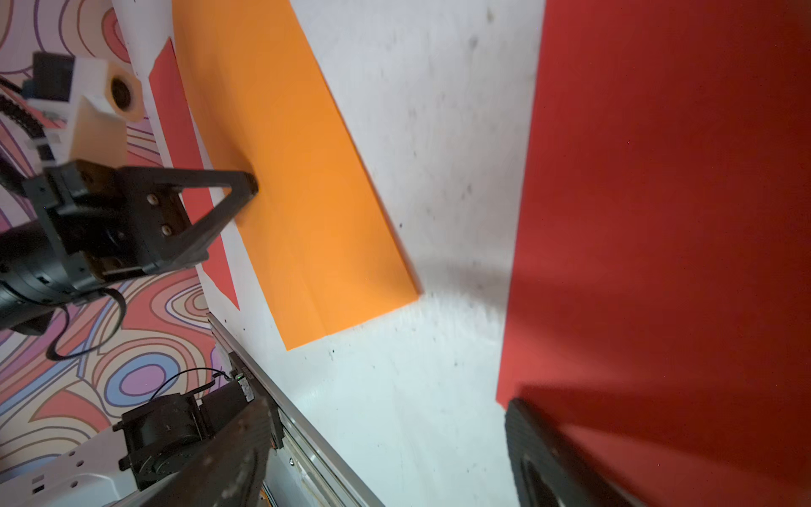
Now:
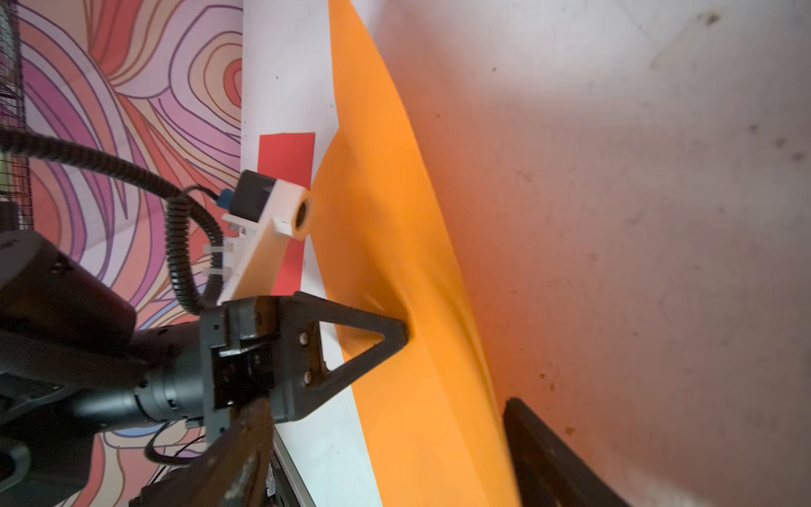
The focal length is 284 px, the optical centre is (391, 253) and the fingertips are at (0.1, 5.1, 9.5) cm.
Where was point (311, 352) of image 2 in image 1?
[166, 210]
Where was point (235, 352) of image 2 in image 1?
[74, 210]
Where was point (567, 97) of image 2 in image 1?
out of view
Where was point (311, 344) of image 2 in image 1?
[165, 204]
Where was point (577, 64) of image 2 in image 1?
out of view
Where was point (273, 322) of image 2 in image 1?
[111, 185]
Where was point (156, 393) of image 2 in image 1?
[24, 275]
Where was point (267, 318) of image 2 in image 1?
[101, 181]
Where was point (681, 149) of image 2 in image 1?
out of view
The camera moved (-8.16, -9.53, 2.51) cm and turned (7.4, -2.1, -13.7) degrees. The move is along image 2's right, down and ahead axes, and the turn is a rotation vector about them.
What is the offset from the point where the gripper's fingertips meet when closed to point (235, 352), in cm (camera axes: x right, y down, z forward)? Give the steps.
Same point in image 1: (74, 210)
Lens distortion: small
Corrected for the turn = (74, 210) rotated by (-7.4, 2.1, 13.7) degrees = (118, 180)
Shift in y = 180 - 352 = -172 px
Pixels from centre = 180 - 253 = -73 px
Depth = (focal length * move down - pixels from centre * move ahead) / shift = (284 * (-9.53) - (-73) * 2.51) / (-172) = (-2706.52 - (-183.23)) / (-172) = -2523.29 / (-172) = 14.7 cm
Right of the camera ~ -8.1 cm
Down from the camera ~ 4.8 cm
Offset = (right, down, depth) - fingertips = (-8.1, 4.8, 14.7) - (0.1, 5.1, 9.5) = (-8.2, -0.3, 5.2) cm
If I closed now, would that point be between the fingertips? no
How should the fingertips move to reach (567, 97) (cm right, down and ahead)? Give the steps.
Same point in image 1: out of view, so can't triangulate
Depth by eye ~ 11.3 cm
Right of the camera ~ 7.0 cm
Down from the camera ~ -5.8 cm
Offset = (right, down, depth) - fingertips = (7.0, -5.8, 11.3) - (0.1, 5.1, 9.5) = (6.9, -10.9, 1.8) cm
If I closed now, would that point be between the fingertips? no
